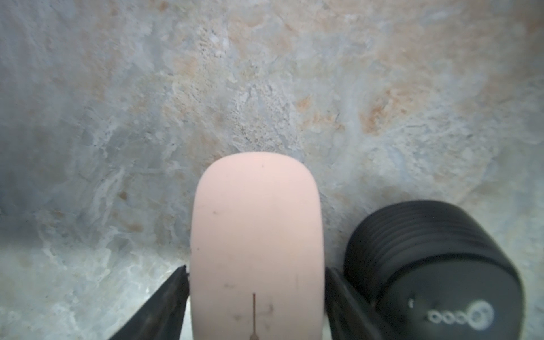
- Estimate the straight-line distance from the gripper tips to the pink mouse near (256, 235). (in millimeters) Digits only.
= 33
